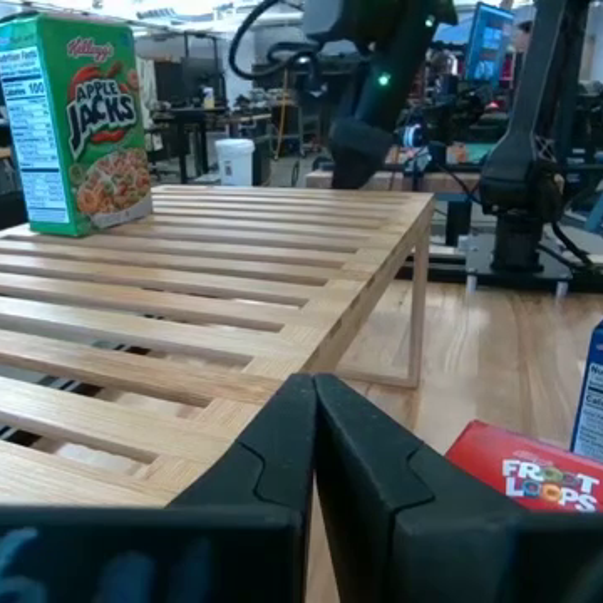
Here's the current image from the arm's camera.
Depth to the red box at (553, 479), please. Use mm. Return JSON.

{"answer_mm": 176}

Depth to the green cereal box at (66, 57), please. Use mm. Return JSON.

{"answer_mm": 299}

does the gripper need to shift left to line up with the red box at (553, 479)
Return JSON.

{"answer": false}

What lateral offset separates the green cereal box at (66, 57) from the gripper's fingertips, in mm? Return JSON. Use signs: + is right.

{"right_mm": -124}

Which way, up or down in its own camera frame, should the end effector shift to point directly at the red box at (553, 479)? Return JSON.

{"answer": "down"}

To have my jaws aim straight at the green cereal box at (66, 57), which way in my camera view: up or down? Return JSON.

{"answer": "up"}

